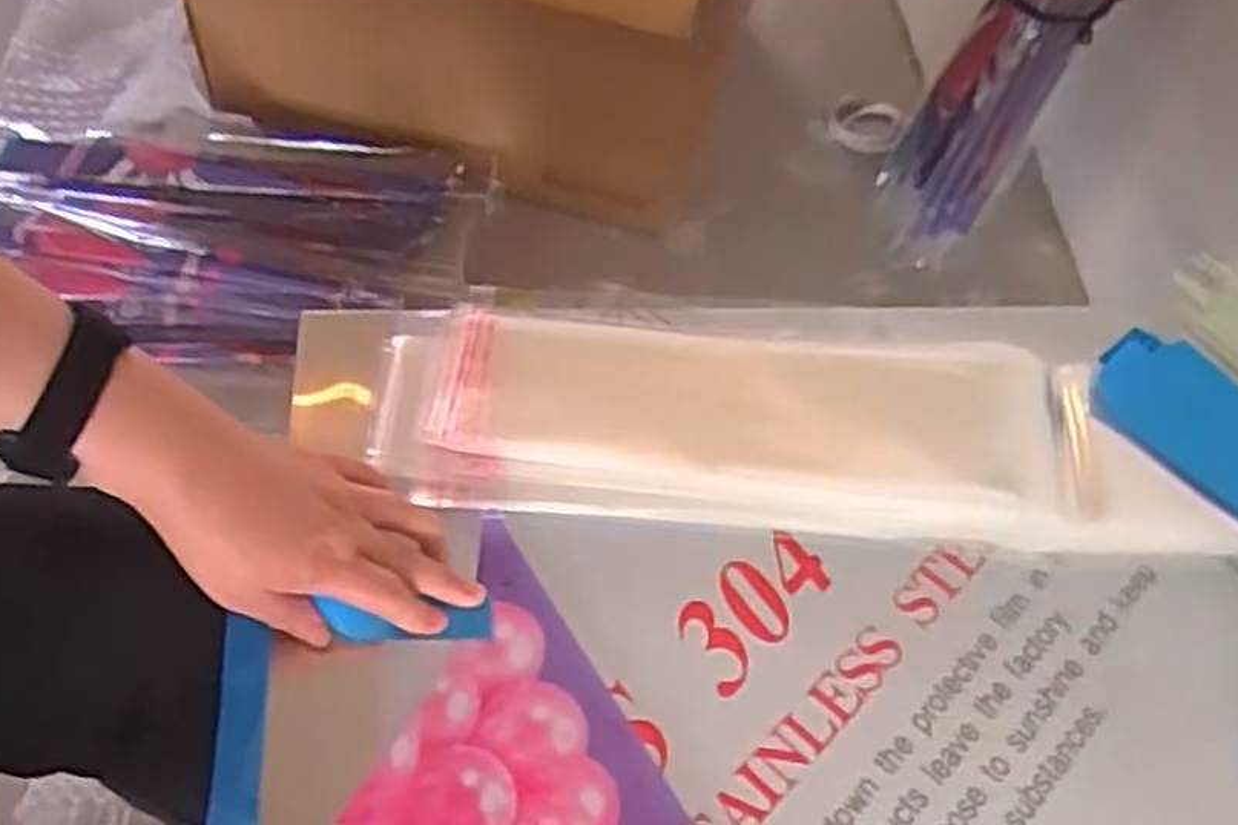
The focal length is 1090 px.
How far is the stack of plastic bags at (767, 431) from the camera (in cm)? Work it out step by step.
Edge pixels: (374, 417), (1062, 458)
True size ≈ 37.7 cm
Apparent size = √((1062 - 374)² + (458 - 417)²) = 689 px
Depth = focal length × true size / apparent size = 1090 × 37.7 / 689 = 59.6 cm
